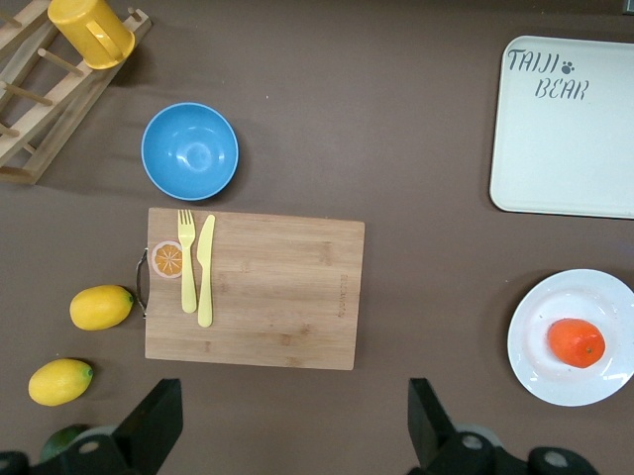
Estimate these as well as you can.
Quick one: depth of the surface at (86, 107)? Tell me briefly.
I'd say 559 mm.
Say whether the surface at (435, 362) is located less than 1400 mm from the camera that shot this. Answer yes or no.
Yes
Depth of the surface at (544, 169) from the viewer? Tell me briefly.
599 mm from the camera.
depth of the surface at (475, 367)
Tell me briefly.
Somewhere near 627 mm.
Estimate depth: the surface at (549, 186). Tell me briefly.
The surface at (549, 186) sits about 601 mm away.
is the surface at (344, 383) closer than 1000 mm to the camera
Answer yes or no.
Yes
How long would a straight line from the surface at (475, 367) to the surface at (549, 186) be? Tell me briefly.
They're about 314 mm apart.
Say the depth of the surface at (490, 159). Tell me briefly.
It's roughly 596 mm from the lens.
